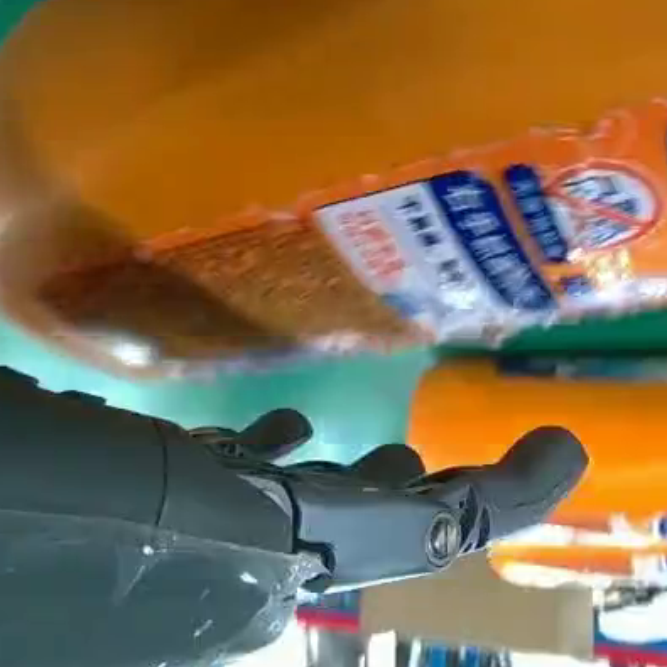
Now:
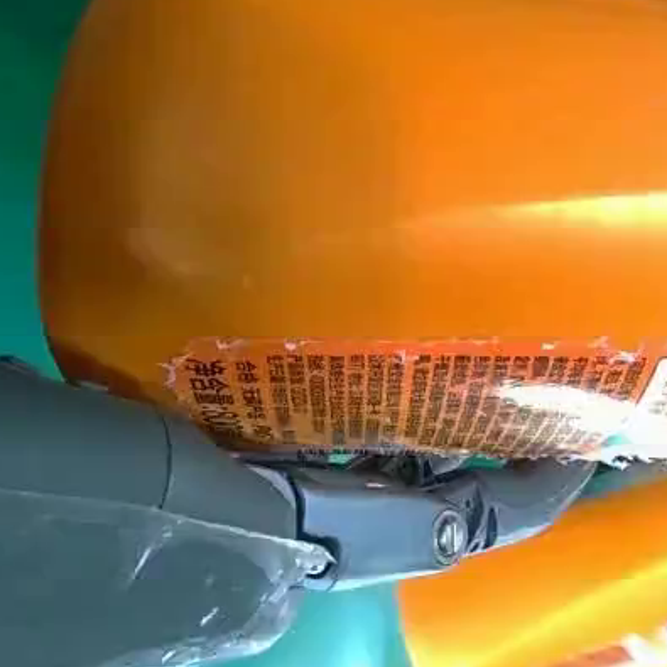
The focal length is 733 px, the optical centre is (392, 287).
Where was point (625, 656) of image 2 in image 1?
[605, 527]
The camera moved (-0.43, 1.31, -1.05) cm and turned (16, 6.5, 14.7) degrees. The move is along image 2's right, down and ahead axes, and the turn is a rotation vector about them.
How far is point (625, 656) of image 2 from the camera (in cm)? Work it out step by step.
Same point in image 1: (605, 527)
Lens distortion: small
With the camera's turn undone = (605, 527) rotated by (-16, -6.5, -14.7) degrees = (626, 706)
Parallax in y = 706 - 656 = 50 px
Pixels from centre = 706 - 287 = 419 px
Depth = (focal length * move down - pixels from centre * move ahead) / parallax = (733 * 1.31 - 419 * (-1.05)) / 50 = (960.23 - (-439.95)) / 50 = 1400.18 / 50 = 28.0 cm
